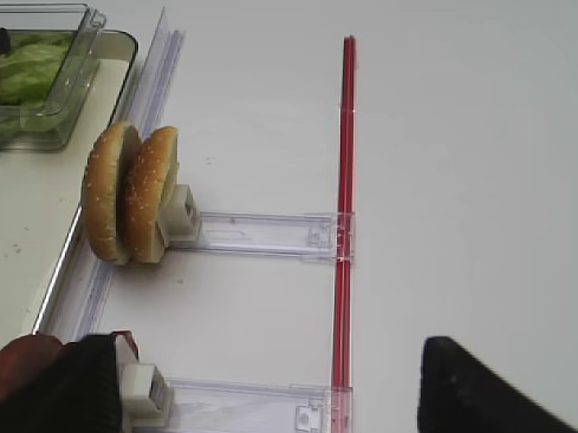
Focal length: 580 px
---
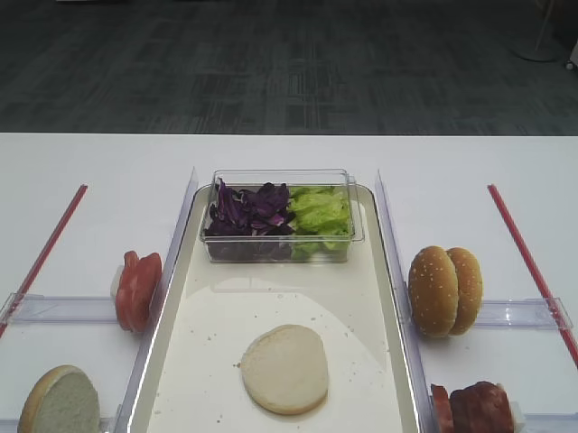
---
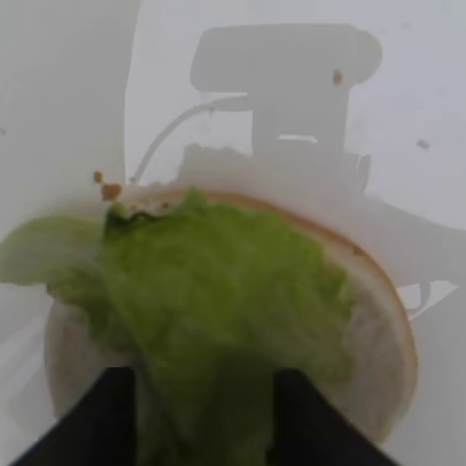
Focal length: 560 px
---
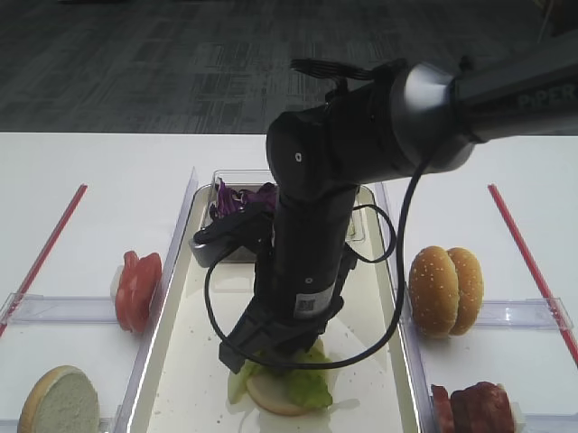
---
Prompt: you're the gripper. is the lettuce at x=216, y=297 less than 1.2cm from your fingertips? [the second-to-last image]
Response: no

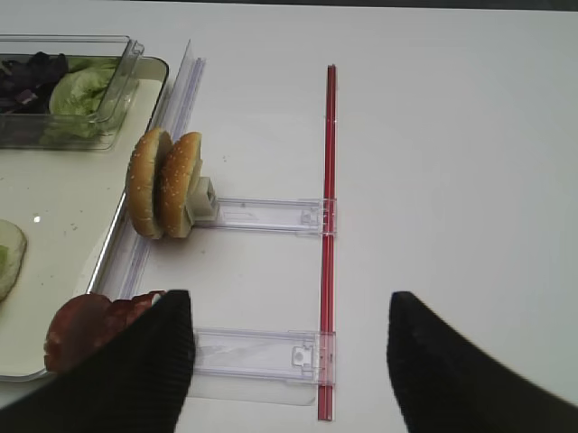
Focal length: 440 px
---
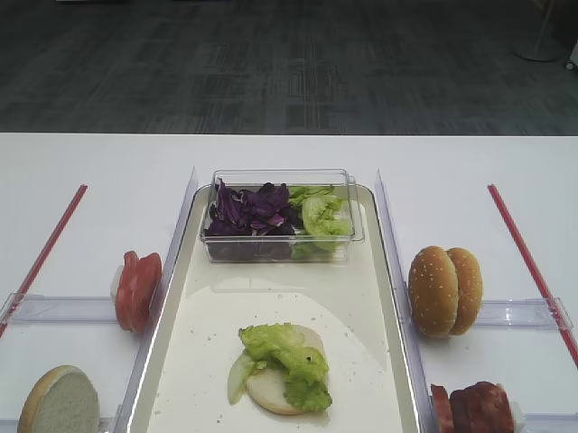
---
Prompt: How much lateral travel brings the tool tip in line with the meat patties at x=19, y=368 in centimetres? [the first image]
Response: left by 12.4

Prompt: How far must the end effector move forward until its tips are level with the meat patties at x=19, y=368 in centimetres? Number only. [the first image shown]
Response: 14.5

